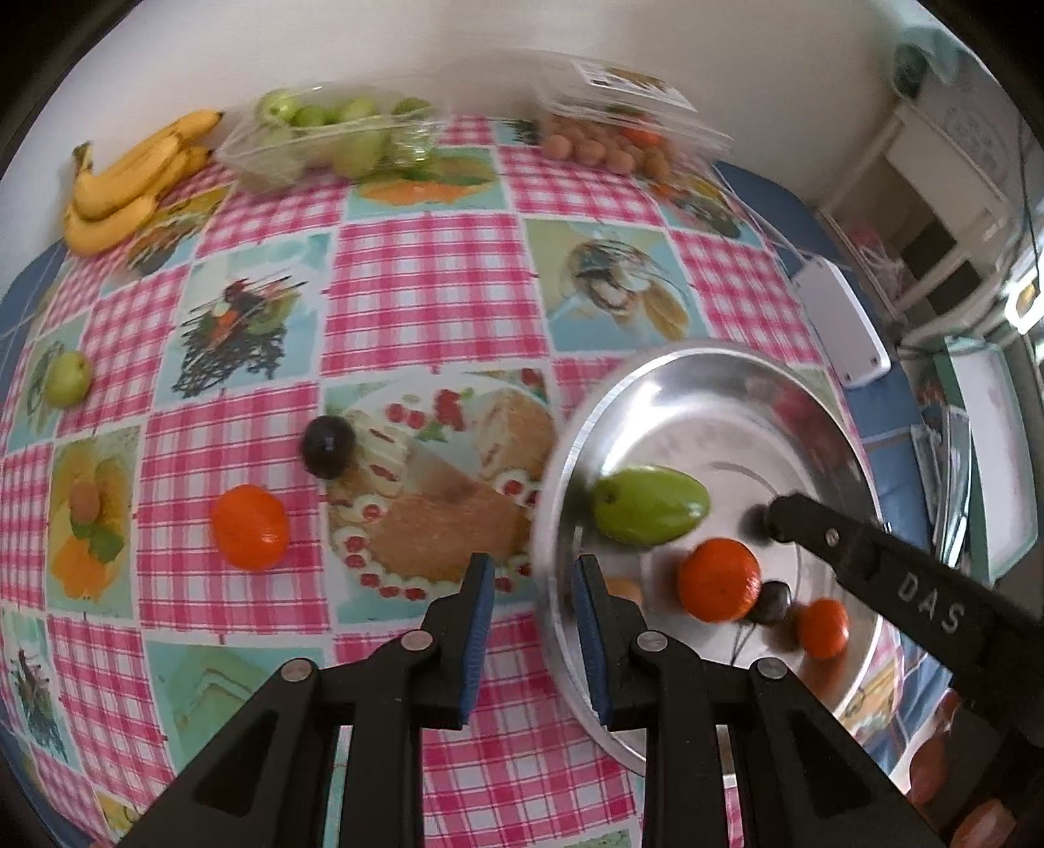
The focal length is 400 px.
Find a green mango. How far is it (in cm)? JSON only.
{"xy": [650, 506], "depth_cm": 16.0}
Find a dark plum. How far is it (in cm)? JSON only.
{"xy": [328, 447], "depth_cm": 15.1}
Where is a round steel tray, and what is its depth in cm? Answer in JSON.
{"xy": [686, 379], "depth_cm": 20.0}
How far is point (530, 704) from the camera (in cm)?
15.3
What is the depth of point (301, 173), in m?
0.209
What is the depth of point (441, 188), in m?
0.241
